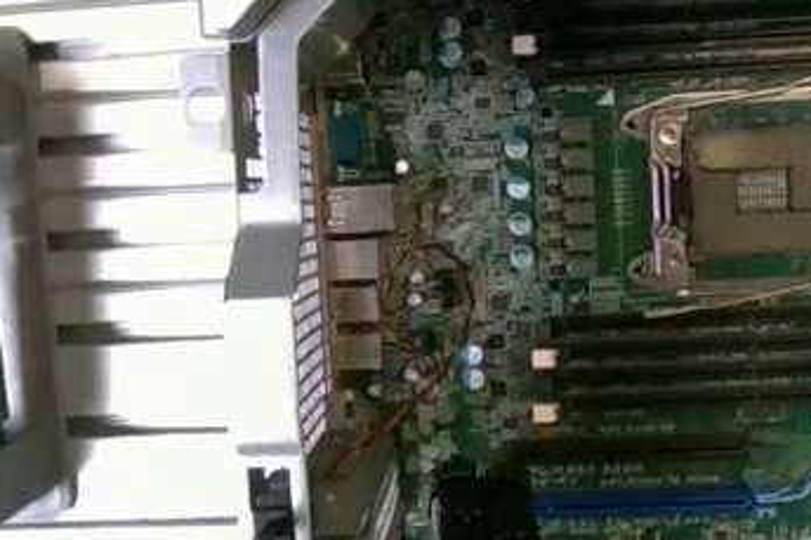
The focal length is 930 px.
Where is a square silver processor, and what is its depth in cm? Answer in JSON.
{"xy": [793, 187], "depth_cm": 34.7}
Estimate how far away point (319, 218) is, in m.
0.327
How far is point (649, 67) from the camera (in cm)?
34.9
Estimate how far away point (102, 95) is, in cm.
38.9
